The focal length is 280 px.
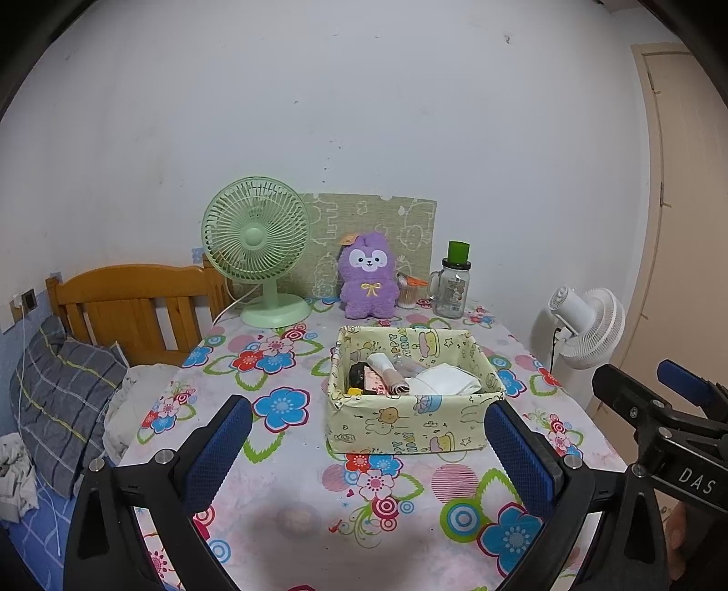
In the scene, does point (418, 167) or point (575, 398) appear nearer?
point (418, 167)

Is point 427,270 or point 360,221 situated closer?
point 360,221

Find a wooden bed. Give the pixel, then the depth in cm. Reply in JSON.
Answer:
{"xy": [131, 309], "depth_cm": 67.5}

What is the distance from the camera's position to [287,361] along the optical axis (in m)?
0.48

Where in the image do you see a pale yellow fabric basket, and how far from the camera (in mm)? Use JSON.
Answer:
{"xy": [411, 425], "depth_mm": 278}

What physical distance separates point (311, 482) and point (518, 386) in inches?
14.61

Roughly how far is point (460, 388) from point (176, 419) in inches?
15.49

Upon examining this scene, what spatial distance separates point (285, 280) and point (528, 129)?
871 mm

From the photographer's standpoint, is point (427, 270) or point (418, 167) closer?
point (418, 167)

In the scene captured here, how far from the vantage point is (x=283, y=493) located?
0.818ft

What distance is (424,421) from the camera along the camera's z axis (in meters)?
0.28

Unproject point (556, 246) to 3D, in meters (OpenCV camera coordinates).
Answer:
(0.645, -0.243, 0.769)

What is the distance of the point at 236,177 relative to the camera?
0.60 meters

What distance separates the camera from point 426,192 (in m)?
0.68

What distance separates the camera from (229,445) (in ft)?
0.28

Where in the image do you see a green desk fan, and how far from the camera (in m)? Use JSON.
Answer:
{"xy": [257, 247], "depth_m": 0.476}

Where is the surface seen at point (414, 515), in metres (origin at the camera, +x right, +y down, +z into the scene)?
(0.049, 0.203, 0.233)

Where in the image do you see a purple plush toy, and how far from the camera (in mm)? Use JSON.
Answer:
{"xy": [367, 281], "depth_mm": 637}

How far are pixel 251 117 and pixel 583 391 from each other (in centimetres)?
178.7

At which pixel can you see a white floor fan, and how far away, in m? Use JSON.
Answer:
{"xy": [588, 327], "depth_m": 0.671}

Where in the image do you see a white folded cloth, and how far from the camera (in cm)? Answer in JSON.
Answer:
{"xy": [448, 382], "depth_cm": 32.5}

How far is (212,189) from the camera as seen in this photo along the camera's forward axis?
60.7cm

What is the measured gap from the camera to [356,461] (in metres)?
0.30
